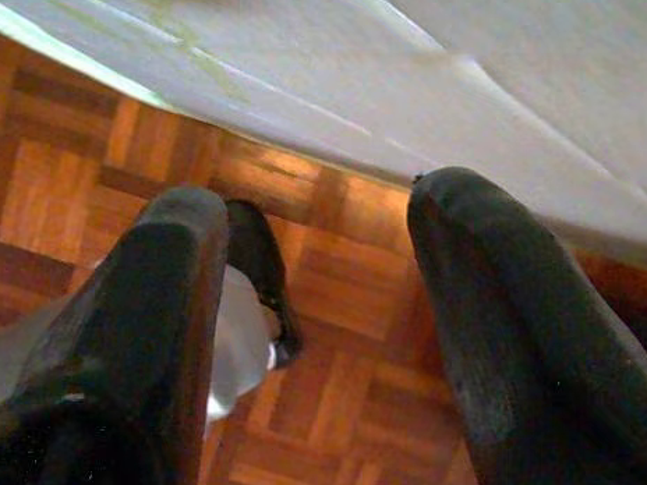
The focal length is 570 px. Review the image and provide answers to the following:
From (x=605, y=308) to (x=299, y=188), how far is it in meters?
0.625

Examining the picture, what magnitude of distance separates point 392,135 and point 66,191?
561mm

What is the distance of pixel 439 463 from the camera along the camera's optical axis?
72.5 cm

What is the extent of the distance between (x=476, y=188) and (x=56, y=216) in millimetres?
711

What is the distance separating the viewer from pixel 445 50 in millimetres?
141

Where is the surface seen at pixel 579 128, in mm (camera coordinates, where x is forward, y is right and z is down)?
(168, 76, -34)

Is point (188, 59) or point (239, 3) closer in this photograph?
point (239, 3)

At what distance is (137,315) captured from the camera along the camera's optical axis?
63 mm

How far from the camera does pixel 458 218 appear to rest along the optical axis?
0.267 ft

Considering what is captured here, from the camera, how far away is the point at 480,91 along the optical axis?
0.162 metres

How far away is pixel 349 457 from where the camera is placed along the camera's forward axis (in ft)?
2.427

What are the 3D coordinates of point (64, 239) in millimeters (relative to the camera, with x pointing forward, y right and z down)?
(706, -325, -5)

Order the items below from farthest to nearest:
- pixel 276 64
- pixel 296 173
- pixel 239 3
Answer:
pixel 296 173 → pixel 276 64 → pixel 239 3

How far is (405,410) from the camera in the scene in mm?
721

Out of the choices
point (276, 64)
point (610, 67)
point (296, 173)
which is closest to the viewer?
point (610, 67)

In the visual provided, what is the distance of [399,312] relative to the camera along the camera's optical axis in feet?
2.299

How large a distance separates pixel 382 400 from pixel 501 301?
2.253 ft

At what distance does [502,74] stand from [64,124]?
65.9 cm

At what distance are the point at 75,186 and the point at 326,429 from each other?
17.43 inches

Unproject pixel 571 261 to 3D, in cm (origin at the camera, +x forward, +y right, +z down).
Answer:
(7.0, 3.1, 0.2)

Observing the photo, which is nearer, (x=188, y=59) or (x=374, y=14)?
(x=374, y=14)

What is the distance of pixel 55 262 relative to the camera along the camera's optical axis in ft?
2.327

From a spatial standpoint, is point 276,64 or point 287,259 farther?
point 287,259
